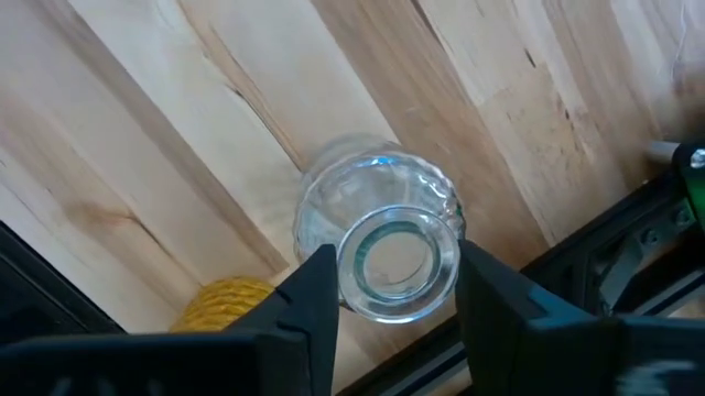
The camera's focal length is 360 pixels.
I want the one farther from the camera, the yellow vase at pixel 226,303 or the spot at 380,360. Measured from the camera, the farther of the yellow vase at pixel 226,303 and the spot at 380,360 is the spot at 380,360.
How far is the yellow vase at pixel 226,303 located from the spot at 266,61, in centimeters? The actual distance between the yellow vase at pixel 226,303 and the spot at 266,61 is close to 12.1 cm.
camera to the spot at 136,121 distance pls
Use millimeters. From where the picture was taken, the spot at 136,121 is about 171 mm away.
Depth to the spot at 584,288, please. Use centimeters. The distance between the lens and the spot at 584,288 is 18.8 cm.
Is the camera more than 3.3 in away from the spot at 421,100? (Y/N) Y
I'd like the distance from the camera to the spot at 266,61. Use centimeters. The camera is separated from the spot at 266,61 by 17.2 cm.
